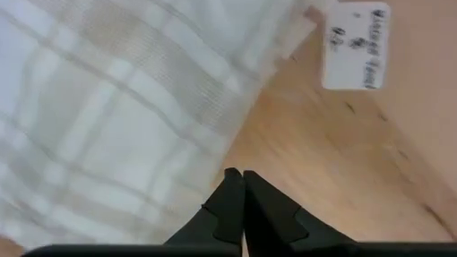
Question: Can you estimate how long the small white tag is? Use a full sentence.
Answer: The object referred to as the small white tag is roughly 50 millimetres long.

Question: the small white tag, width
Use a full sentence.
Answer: A gripper closing on the small white tag needs an opening of about 36 millimetres.

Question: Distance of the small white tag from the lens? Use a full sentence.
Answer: The camera sees the small white tag at a depth of 171 millimetres.

